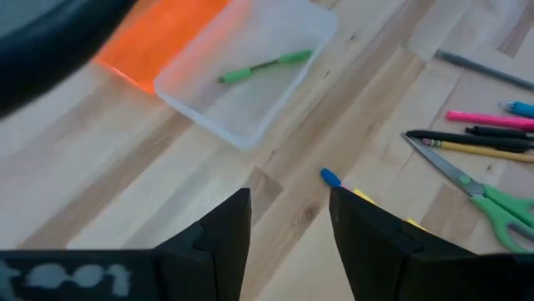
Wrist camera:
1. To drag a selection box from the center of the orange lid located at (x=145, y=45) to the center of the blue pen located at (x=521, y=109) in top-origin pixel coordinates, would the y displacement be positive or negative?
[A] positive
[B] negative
A
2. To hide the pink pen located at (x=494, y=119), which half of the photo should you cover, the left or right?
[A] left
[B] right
B
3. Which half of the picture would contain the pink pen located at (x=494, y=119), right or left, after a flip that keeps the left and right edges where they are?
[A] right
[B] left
A
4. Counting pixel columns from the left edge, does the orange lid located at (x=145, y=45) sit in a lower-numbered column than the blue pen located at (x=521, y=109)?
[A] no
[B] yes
B
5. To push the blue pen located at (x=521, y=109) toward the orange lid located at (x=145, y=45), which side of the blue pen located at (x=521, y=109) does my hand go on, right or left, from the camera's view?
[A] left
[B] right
B
